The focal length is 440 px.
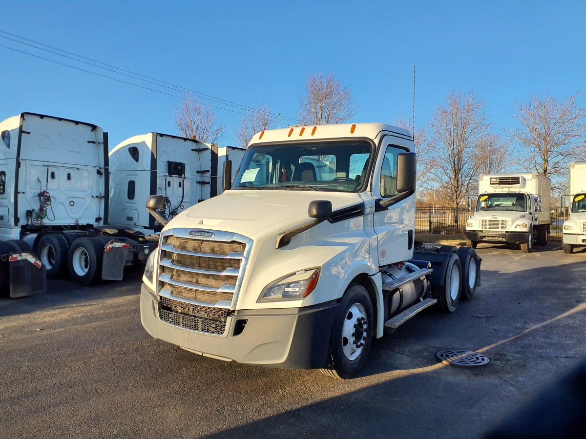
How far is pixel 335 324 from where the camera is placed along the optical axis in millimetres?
4051

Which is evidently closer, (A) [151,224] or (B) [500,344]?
(B) [500,344]

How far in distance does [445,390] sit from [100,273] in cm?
713

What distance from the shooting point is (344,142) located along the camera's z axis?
211 inches

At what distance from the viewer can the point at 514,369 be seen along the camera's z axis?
4.78m

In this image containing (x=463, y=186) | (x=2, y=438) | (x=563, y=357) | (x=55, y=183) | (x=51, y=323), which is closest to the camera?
(x=2, y=438)

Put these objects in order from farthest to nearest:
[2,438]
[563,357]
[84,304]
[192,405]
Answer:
[84,304] → [563,357] → [192,405] → [2,438]

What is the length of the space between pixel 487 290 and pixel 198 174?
25.8 feet

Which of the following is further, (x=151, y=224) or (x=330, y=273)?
(x=151, y=224)

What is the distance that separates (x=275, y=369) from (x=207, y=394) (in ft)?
2.91

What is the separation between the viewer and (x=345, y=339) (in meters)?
4.28

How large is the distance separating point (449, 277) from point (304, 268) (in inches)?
167

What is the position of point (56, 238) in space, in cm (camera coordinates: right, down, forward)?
(-506, 40, 946)

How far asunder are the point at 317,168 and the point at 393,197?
1004 mm

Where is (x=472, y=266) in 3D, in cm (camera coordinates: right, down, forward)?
(344, 90, 843)

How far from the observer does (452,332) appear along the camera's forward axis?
6.22 m

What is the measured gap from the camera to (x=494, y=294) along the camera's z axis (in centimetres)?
890

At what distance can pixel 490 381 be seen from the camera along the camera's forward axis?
4.45 meters

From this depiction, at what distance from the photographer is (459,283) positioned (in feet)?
25.9

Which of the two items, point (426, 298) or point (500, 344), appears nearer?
point (500, 344)

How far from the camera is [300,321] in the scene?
12.2 feet

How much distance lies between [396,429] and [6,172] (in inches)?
388

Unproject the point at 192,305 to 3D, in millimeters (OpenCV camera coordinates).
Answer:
(-933, 793, 4086)
